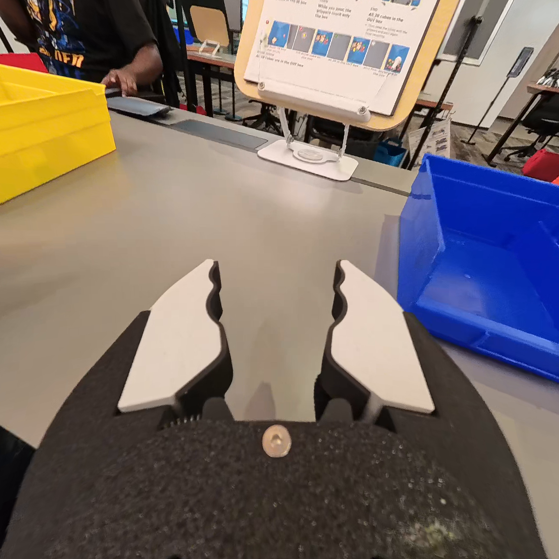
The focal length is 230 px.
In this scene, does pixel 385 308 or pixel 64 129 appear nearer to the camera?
pixel 385 308

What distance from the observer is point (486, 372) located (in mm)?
228

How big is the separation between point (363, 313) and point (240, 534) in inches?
2.74

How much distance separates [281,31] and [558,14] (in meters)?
6.864

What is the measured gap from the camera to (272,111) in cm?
312.5

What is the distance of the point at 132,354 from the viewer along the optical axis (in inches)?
2.82

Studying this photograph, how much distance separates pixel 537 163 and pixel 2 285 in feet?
15.786

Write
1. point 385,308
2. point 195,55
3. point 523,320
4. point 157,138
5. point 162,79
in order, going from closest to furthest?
point 385,308, point 523,320, point 157,138, point 162,79, point 195,55

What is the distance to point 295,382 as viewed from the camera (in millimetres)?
198

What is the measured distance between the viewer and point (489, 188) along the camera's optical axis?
365mm

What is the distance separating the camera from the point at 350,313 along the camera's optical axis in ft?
0.290

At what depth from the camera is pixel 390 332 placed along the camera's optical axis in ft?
0.264

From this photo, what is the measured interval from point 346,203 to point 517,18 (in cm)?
675.4

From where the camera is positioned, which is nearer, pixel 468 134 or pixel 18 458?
pixel 18 458

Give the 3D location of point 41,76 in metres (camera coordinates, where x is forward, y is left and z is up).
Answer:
(0.401, 0.406, 0.347)

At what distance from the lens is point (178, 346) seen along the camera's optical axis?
0.244 feet

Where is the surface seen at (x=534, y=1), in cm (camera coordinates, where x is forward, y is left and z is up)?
(381.0, -415.0, 451.5)

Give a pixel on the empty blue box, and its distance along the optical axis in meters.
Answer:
(484, 272), 0.343 meters
